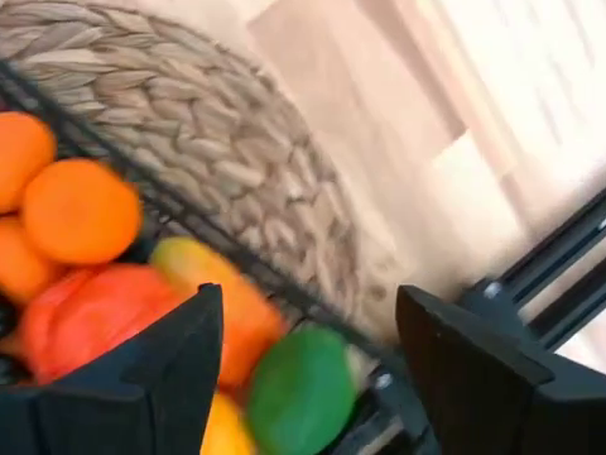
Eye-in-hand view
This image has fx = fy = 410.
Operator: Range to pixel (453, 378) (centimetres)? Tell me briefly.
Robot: 8.1 cm, roughly.
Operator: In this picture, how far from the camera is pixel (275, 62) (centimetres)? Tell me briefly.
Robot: Roughly 27.1 cm from the viewpoint.
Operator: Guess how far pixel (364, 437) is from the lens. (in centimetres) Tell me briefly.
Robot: Roughly 31.1 cm from the viewpoint.
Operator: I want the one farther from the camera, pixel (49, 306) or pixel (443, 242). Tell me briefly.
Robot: Pixel (443, 242).
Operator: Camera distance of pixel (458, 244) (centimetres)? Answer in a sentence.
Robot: The depth is 33.1 cm.
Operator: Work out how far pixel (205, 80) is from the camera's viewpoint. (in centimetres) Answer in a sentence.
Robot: It's 24.9 cm away.
